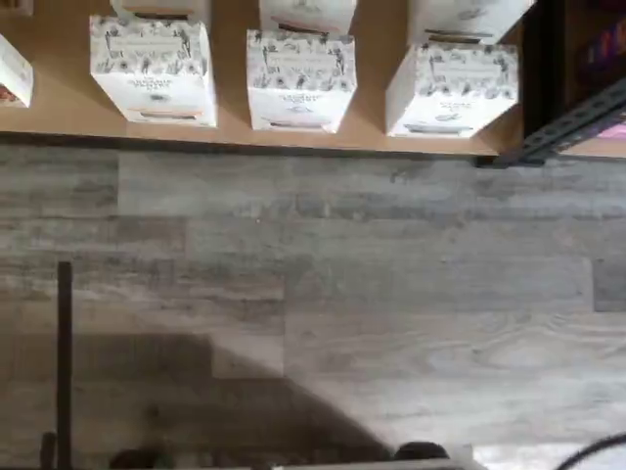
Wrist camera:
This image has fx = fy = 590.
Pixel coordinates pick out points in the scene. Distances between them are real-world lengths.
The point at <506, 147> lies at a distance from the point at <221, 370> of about 527 millimeters.
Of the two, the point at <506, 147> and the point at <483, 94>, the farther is the point at <506, 147>.
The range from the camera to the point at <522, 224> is 934 millimeters.
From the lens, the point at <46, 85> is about 811 millimeters away.
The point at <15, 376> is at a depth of 840 millimeters.
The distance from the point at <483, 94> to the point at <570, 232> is 371 millimeters.
